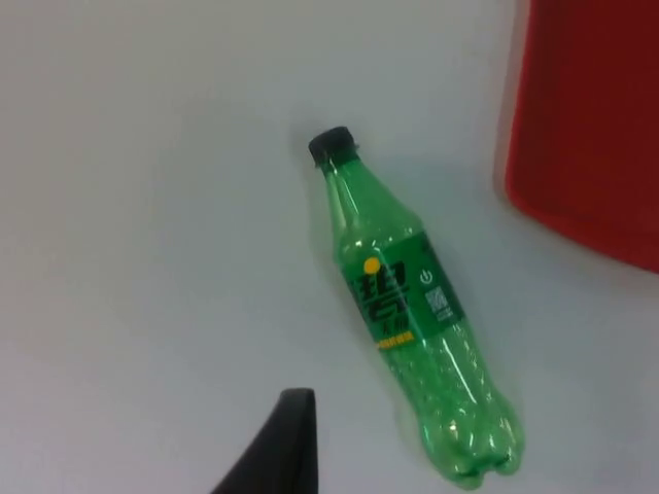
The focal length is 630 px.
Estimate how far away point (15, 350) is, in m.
0.374
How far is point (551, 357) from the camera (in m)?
0.451
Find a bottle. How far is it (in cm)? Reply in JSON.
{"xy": [472, 436], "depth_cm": 38.3}
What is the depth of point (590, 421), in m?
0.450
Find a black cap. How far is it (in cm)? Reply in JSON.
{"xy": [335, 143], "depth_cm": 40.3}
